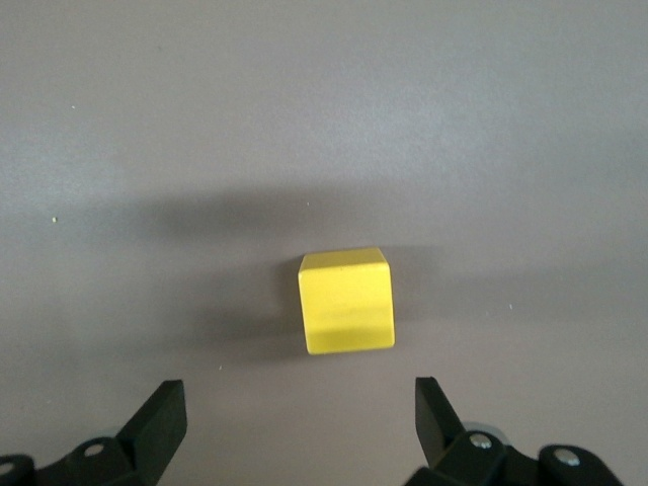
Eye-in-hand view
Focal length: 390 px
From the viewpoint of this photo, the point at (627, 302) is 10.2 inches away.
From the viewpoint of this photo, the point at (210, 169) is 9.8 inches away.
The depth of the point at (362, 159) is 9.7 inches.
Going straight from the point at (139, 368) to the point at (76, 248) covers 3.6 inches.
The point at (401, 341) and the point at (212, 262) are 5.4 inches apart.
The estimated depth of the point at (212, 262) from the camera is 10.2 inches.
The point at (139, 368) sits 10.8 inches from the camera.
